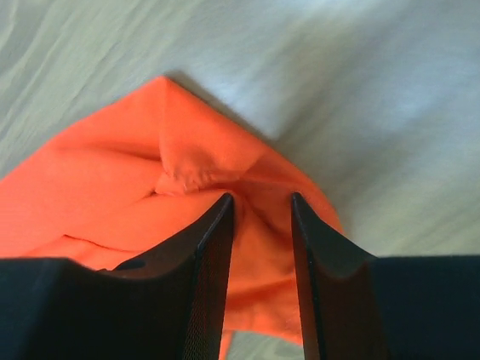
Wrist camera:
The side-to-side move that centers the gripper on the cloth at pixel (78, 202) is 9.4 cm left.
Along the tool axis, the cloth sits beyond the tool tip by 1.2 cm.
